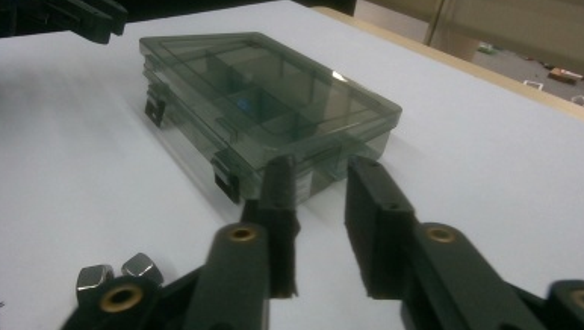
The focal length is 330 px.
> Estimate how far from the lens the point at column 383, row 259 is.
Around 8.0 centimetres.
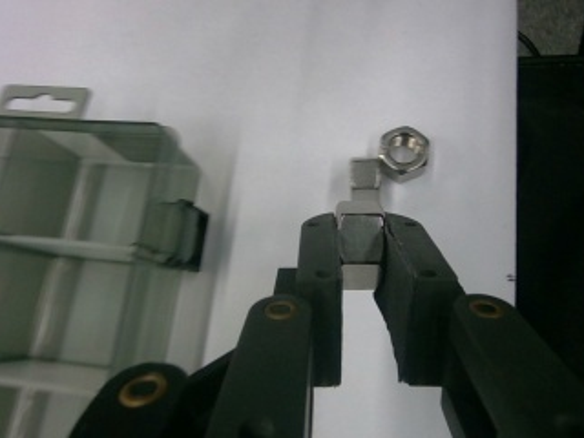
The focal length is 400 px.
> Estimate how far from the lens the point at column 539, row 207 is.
Around 25.1 centimetres.
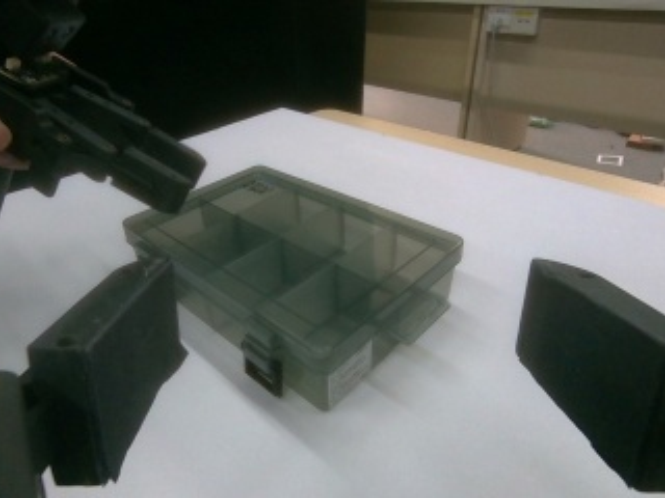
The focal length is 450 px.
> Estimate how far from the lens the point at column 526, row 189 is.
Around 44.1 centimetres.
